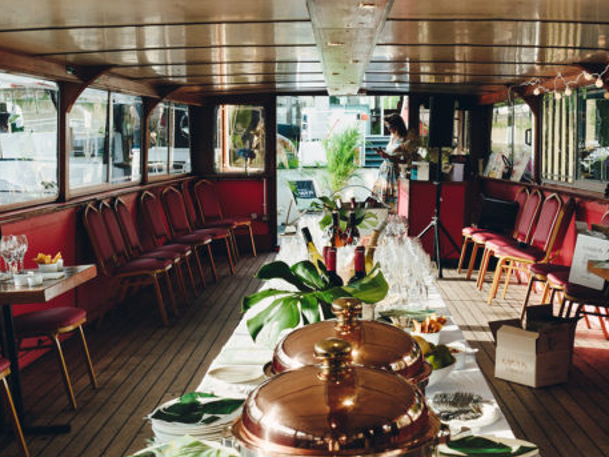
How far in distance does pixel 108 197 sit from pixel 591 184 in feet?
16.3

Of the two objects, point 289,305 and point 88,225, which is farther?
point 88,225

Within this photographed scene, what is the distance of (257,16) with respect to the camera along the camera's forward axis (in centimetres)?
508

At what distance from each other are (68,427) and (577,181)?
6.18m

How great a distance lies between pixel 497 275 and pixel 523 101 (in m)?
2.88

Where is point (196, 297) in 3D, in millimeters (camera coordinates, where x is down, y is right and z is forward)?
(783, -1201, 9713)

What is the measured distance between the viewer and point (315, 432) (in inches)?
51.6

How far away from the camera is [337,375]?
1417mm

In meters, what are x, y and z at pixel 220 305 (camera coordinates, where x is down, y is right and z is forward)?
(0.82, -0.88, 9.15)

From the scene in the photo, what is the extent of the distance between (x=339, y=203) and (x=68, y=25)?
6.70 feet

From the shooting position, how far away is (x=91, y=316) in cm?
831

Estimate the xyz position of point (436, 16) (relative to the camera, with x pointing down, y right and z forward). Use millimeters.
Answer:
(-1221, 767, 5006)

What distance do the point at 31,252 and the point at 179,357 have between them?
143 centimetres

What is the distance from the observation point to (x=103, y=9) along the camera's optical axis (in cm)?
479

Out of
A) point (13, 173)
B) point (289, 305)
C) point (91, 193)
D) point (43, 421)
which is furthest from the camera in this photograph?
point (91, 193)

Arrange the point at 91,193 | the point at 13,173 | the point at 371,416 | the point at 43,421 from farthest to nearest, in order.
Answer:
the point at 91,193, the point at 13,173, the point at 43,421, the point at 371,416

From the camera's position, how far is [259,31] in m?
5.72

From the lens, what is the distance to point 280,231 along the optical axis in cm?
1313

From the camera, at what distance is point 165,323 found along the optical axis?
820 centimetres

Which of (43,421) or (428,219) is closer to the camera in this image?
(43,421)

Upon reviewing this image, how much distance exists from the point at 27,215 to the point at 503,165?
7127 mm

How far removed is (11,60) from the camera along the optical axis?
6931mm

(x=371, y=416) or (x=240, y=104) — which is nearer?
(x=371, y=416)
